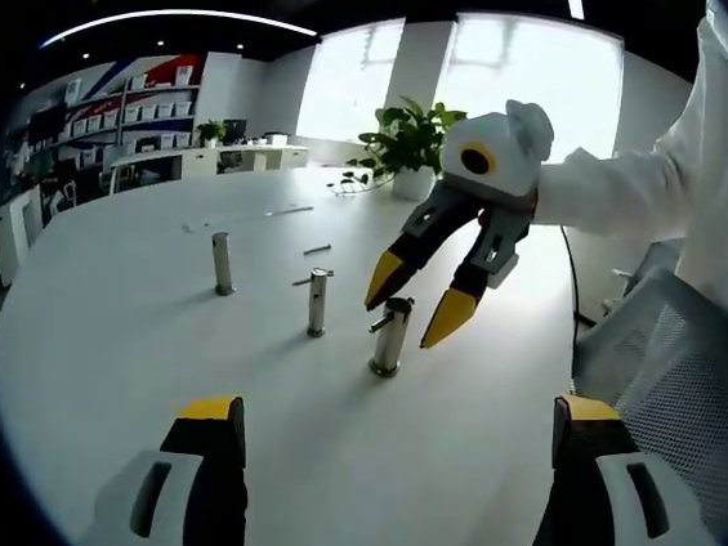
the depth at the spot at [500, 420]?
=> 17.7 centimetres
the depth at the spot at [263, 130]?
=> 466.4 centimetres
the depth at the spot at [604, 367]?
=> 21.1 centimetres
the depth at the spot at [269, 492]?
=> 11.3 centimetres
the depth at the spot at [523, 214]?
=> 18.9 centimetres
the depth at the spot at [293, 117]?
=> 402.9 centimetres
